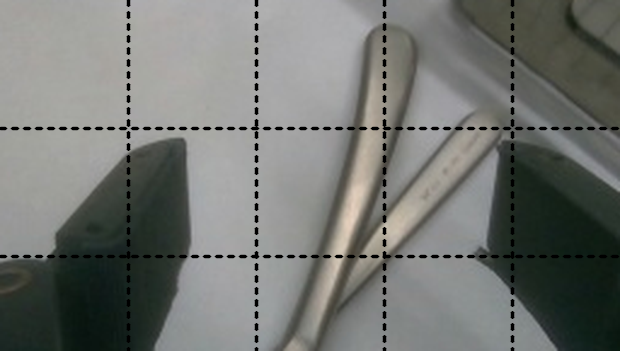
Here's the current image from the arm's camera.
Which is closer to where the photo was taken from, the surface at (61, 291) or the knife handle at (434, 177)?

The surface at (61, 291)

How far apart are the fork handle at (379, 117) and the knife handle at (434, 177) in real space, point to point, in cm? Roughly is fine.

3cm

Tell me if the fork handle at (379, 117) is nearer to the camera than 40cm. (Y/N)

Y

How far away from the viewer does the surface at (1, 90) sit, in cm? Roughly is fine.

18cm

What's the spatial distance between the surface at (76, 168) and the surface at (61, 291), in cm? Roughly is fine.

12cm

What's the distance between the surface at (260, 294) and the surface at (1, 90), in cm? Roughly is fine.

12cm

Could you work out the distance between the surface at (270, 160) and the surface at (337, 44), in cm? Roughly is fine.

5cm

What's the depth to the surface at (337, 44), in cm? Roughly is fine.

18cm

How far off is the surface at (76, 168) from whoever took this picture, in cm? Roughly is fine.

17cm

